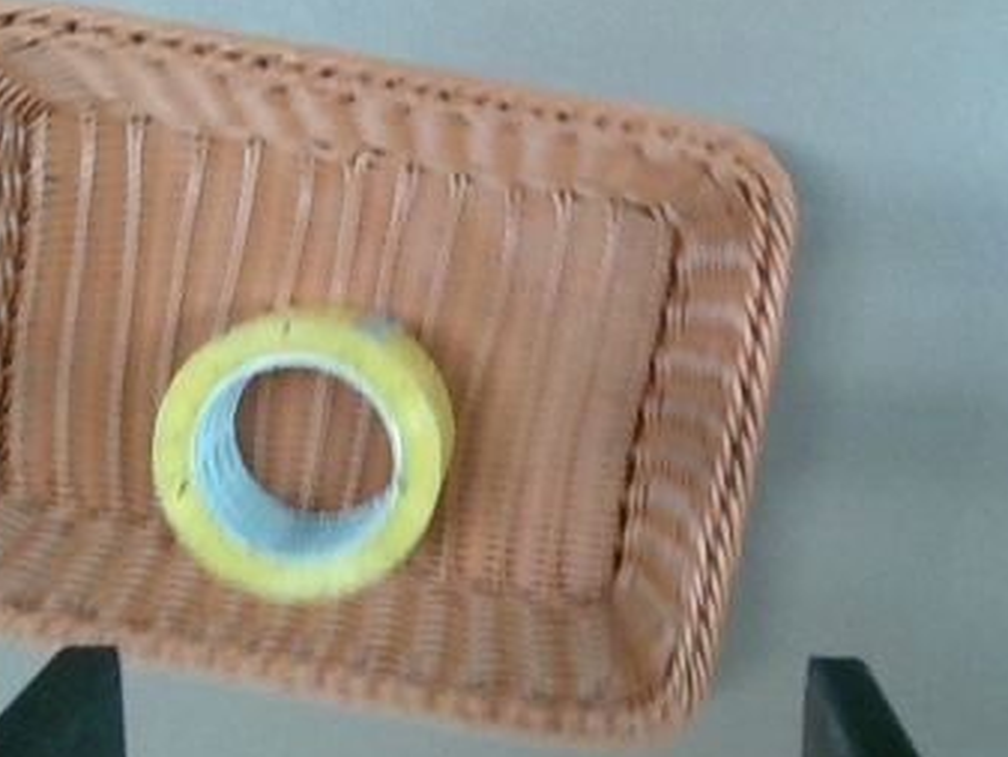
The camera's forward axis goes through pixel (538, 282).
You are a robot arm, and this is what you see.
Where in 3D space is the tape, relative to the camera? Use the camera axes x right, y up, z backward and give the answer in cm.
Answer: (-10.2, -10.6, -45.5)
